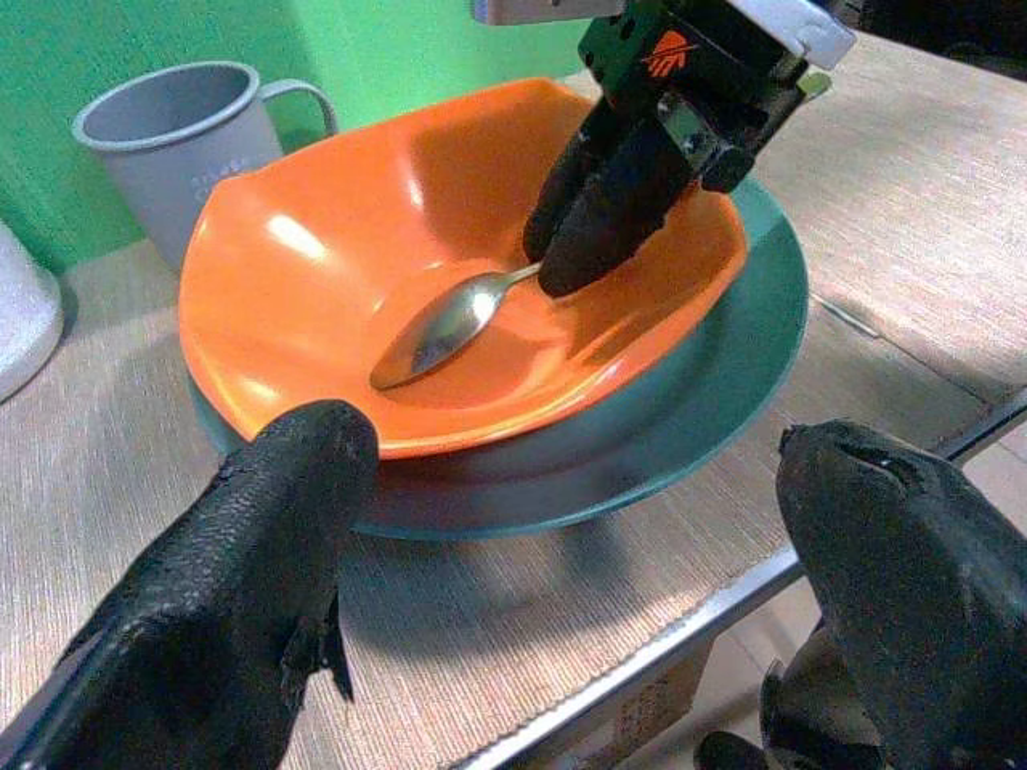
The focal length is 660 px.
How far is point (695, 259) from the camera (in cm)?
21.1
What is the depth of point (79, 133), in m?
0.28
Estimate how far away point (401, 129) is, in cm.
28.3
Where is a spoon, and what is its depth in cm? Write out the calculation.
Location: (458, 318)
Opposite edges: (376, 388), (510, 271)
Span in pixels = √((510 - 376)² + (388 - 271)²) = 178 px
Actual span ≈ 6.9 cm
Distance from the camera = focal length · actual span / span in pixels = 660 · 6.9 / 178 = 25.6 cm
